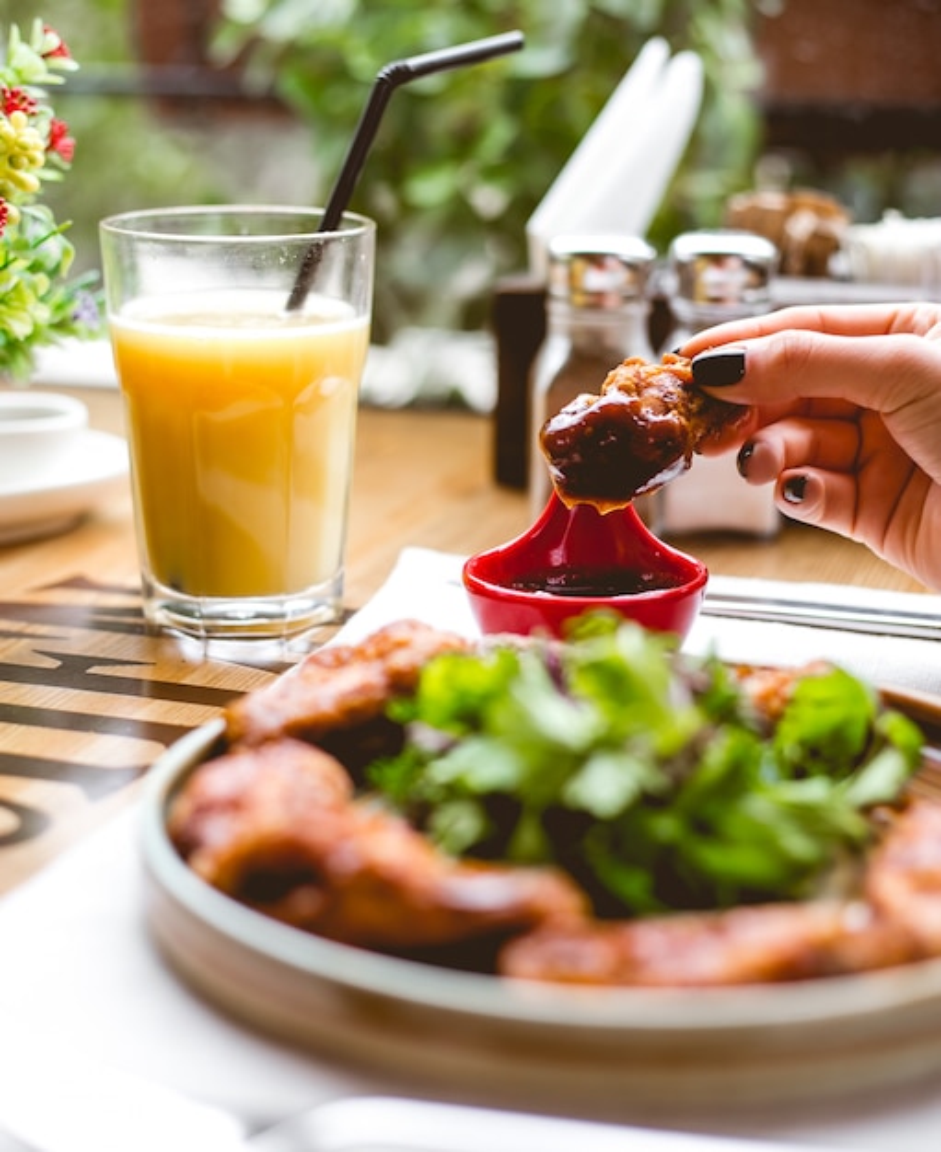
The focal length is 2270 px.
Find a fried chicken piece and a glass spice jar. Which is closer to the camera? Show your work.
Fried chicken piece: at (713, 948), depth ≈ 46.0 cm
Glass spice jar: at (588, 326), depth ≈ 81.3 cm
Comparison: 46.0 < 81.3
Closer to the camera: fried chicken piece
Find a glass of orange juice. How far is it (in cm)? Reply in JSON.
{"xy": [238, 409], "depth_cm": 68.7}
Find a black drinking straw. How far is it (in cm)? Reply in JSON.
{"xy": [372, 124], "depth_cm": 70.6}
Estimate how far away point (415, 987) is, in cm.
45.3
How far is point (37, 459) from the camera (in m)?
0.805
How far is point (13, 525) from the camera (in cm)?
80.1
